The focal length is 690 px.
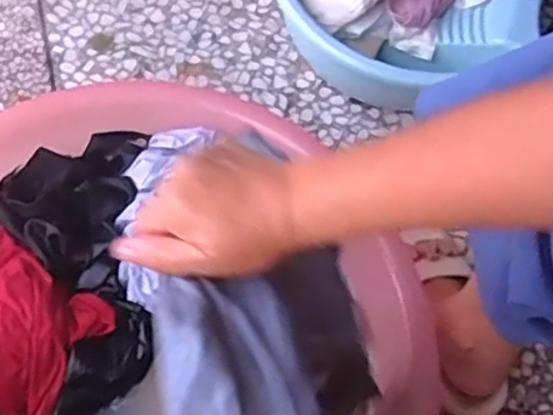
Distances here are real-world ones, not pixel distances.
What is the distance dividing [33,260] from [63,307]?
0.054 meters

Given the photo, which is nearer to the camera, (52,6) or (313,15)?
(313,15)

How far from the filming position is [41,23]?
88.8cm

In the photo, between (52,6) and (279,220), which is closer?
(279,220)

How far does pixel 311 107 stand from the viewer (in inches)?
34.62

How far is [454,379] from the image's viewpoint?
2.390 ft

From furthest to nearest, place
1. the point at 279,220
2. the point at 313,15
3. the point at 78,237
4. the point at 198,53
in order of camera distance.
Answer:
the point at 198,53
the point at 313,15
the point at 78,237
the point at 279,220

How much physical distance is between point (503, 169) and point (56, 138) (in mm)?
470

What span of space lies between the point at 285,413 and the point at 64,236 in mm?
328

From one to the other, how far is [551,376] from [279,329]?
471mm

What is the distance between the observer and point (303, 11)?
780 millimetres

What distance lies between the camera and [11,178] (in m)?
0.659

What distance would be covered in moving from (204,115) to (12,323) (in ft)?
0.845

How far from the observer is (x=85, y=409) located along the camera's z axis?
60.0cm

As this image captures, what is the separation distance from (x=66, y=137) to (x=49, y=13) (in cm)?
30.5

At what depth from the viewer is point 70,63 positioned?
865 mm

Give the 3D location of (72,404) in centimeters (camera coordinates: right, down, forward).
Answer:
(-17.7, 17.0, 60.1)

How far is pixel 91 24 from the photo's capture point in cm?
89.2

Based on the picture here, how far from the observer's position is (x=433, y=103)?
0.557m

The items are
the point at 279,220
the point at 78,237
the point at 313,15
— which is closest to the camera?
the point at 279,220

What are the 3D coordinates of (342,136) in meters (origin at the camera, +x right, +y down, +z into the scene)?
(0.081, -0.089, 0.867)

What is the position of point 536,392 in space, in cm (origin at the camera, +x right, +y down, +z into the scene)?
(27.1, 19.2, 77.3)
